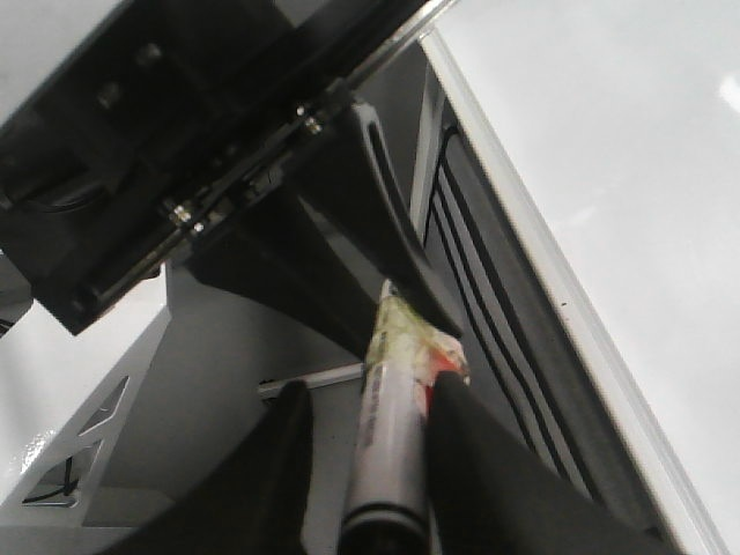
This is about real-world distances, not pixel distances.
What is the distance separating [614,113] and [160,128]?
0.931ft

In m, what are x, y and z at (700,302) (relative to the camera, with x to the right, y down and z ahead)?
(0.158, 0.018, 0.278)

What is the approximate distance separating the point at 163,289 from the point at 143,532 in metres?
0.40

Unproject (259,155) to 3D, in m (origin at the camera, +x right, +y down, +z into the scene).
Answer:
(-0.028, -0.027, 0.139)

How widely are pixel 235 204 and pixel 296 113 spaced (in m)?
0.03

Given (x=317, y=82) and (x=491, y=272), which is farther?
(x=491, y=272)

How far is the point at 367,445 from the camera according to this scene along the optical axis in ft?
0.32

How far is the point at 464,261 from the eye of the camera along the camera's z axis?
0.59 meters

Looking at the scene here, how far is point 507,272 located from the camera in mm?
497

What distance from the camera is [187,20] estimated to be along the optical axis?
0.402 feet

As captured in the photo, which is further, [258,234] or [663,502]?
[663,502]

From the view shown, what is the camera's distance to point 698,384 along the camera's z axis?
0.27 meters

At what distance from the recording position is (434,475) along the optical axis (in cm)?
10.3

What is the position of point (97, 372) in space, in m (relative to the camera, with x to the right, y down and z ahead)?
(-0.206, 0.080, 0.424)

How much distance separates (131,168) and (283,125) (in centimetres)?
3.8

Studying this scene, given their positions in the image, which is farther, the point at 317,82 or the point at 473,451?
the point at 317,82

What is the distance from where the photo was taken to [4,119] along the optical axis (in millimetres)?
139

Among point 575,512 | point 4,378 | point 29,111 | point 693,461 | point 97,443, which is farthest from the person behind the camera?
point 97,443

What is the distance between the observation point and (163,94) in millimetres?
127

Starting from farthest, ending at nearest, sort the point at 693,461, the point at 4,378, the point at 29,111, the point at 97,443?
the point at 97,443 → the point at 4,378 → the point at 693,461 → the point at 29,111

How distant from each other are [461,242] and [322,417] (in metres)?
0.74

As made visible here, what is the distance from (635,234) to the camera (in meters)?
0.31

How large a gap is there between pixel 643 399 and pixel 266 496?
26.7 cm
